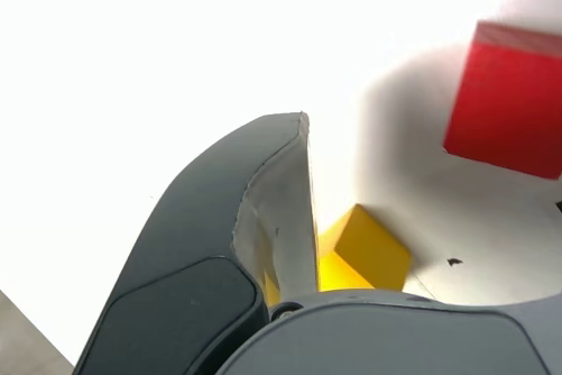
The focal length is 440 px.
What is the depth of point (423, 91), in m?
0.190
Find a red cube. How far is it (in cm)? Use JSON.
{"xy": [530, 87], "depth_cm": 13.8}
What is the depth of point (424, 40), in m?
0.181
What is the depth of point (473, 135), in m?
0.151
